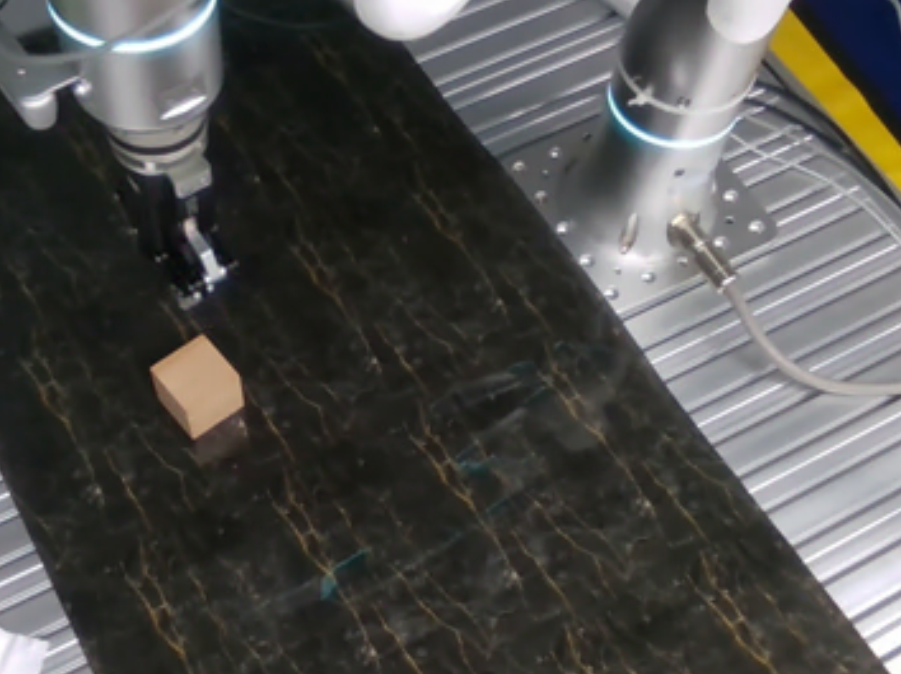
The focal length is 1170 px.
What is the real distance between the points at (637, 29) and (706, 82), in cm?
7.6
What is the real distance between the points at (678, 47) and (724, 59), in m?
0.04
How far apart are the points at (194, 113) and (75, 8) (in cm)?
10.7
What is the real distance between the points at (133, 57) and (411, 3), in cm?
17.3
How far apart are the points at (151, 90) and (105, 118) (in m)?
0.04
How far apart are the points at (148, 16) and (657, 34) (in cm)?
50.4
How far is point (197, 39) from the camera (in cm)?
70.4
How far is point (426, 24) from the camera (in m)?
0.66
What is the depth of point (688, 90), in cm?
101.7
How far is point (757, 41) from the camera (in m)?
0.98
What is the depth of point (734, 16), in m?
0.94
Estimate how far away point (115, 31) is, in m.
0.67
